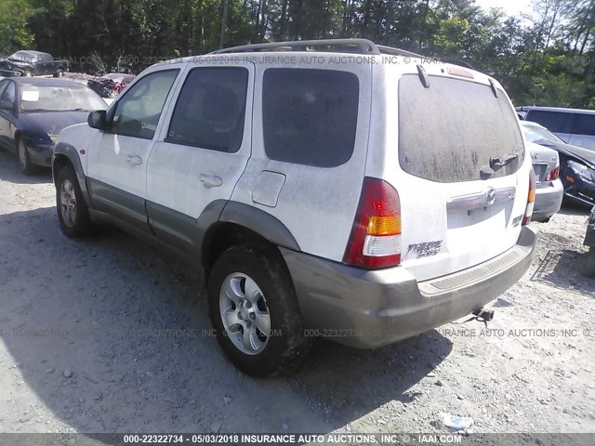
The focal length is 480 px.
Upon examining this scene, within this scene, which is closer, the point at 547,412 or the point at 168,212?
the point at 547,412

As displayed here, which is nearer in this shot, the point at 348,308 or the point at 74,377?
the point at 348,308

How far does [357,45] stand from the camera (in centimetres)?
270

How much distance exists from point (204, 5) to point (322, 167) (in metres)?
47.8

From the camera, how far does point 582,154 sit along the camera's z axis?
28.2 ft

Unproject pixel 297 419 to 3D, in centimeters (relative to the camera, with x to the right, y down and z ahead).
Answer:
(0, 109, 265)

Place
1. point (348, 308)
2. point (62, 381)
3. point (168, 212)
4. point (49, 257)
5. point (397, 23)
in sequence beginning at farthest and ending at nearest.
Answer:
point (397, 23) → point (49, 257) → point (168, 212) → point (62, 381) → point (348, 308)

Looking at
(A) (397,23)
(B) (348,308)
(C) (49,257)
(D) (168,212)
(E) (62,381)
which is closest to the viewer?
(B) (348,308)

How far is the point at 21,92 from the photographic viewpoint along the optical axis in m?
8.02

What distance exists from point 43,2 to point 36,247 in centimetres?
4754

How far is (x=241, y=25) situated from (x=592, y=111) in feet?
125

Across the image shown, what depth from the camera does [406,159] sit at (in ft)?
7.82

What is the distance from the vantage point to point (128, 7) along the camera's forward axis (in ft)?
144

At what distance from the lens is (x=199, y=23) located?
45.4 meters

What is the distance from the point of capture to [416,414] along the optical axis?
275cm

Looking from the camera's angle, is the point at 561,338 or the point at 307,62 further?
the point at 561,338

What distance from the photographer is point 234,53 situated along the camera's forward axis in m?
3.34

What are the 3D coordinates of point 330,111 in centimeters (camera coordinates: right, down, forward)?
(17, -58, 249)

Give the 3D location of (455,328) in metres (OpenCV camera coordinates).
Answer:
(1.23, 0.82, 3.72)

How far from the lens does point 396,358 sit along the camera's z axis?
328cm

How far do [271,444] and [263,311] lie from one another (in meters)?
0.72

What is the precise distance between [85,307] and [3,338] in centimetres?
58

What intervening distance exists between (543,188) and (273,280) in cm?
478
